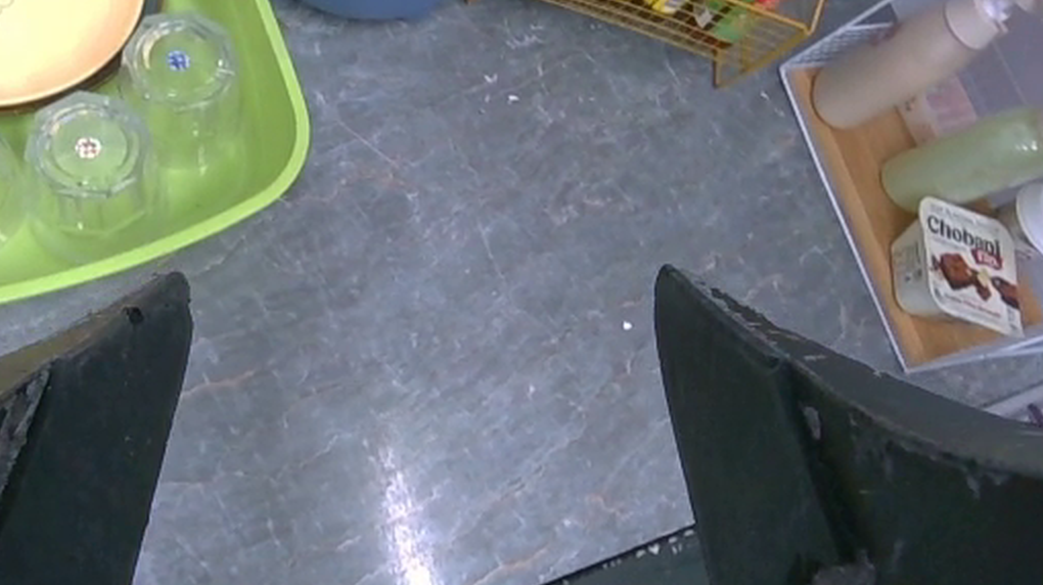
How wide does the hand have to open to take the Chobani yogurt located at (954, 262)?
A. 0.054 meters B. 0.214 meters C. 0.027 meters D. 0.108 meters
D

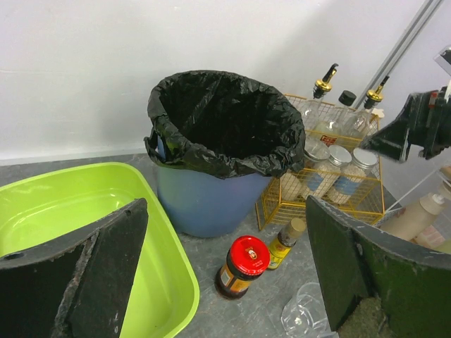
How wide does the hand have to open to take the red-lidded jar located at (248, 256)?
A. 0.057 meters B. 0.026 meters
A

